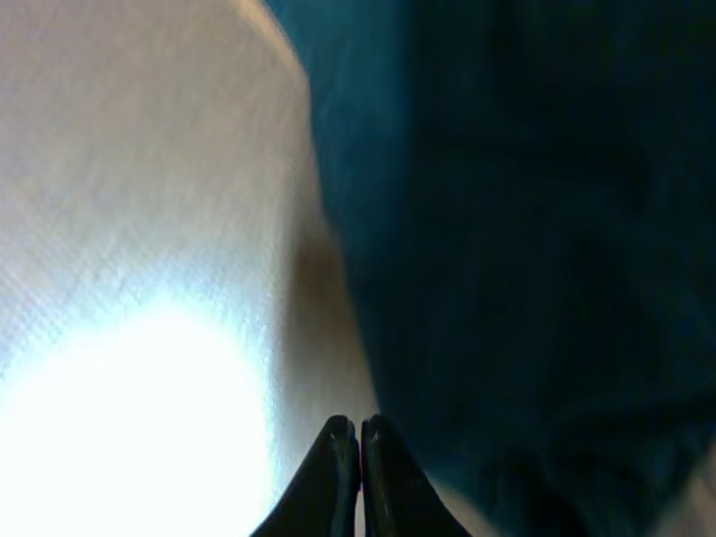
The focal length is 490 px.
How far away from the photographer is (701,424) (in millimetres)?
153

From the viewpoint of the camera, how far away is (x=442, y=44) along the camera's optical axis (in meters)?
0.14

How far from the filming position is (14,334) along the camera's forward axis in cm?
12.7

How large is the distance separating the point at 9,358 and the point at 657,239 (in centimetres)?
19.0

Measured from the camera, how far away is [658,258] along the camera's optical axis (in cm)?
14.9

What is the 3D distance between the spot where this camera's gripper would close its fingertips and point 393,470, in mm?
28

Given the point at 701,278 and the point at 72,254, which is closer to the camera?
the point at 72,254

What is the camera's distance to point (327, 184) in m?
0.14

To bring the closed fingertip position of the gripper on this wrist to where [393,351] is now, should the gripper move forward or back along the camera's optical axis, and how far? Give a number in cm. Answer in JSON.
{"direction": "forward", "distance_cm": 4.5}

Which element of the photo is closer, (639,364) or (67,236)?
(67,236)

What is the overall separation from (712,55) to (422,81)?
0.09m

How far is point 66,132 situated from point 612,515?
0.19m

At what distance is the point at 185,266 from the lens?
131 millimetres

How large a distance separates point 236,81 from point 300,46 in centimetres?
2.0

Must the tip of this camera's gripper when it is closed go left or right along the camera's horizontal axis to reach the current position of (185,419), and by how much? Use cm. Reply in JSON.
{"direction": "left", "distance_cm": 4.7}

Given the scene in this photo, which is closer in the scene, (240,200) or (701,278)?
(240,200)

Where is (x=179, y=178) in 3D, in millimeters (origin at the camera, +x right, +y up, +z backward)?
(-48, 24, -130)

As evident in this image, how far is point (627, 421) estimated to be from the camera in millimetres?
147

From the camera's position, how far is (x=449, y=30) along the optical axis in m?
0.14

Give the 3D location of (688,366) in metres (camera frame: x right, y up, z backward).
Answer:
(0.104, -0.031, -0.151)

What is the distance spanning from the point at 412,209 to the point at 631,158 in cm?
7.1

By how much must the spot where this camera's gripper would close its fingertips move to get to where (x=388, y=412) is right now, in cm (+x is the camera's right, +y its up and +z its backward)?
(0.9, -0.8, -4.6)

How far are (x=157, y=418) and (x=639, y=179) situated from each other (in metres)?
0.16

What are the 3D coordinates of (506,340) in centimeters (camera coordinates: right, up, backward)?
(4.4, -2.2, -14.4)

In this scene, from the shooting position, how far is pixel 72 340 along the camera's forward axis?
0.13 metres
